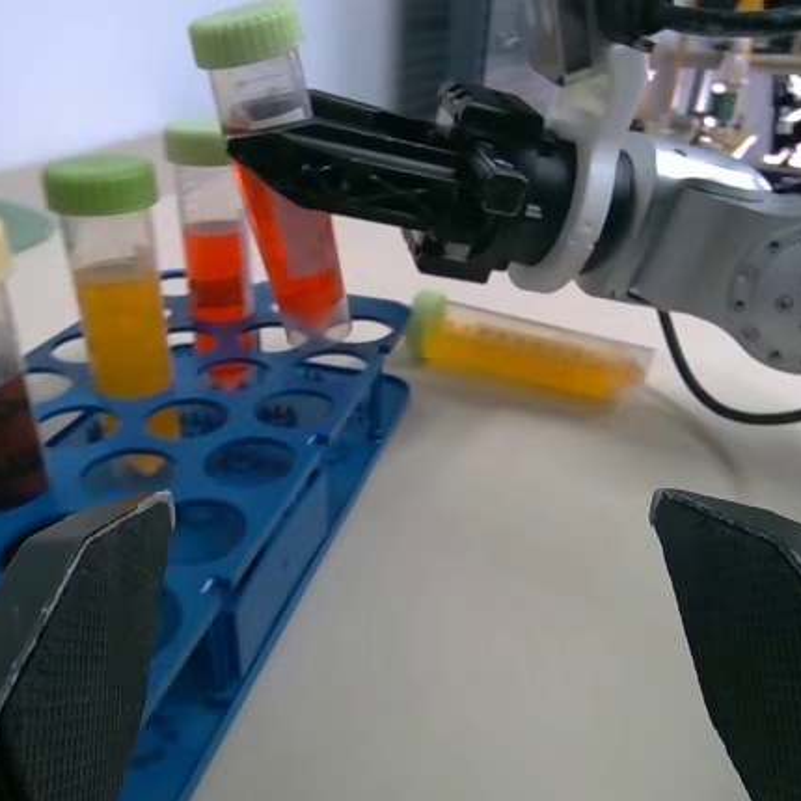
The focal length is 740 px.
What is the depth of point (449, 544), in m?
0.26
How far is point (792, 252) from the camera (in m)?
0.25
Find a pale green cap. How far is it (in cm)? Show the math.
Position in the image: (88, 185)
Edge pixels: (43, 185), (155, 185)
Apparent size = 155 - 43 = 112 px
True size: about 3.3 cm
Distance = focal length * true size / apparent size = 740 * 3.3 / 112 = 21.8 cm
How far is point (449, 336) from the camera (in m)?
0.37
